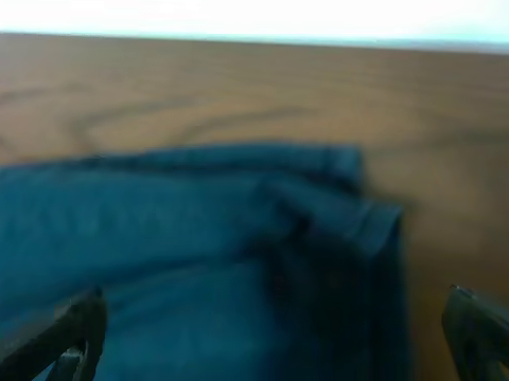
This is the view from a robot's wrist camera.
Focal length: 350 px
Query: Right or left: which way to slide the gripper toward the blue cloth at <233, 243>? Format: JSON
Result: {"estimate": "left"}
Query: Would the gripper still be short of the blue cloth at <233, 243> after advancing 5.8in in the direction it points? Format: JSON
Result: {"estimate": false}
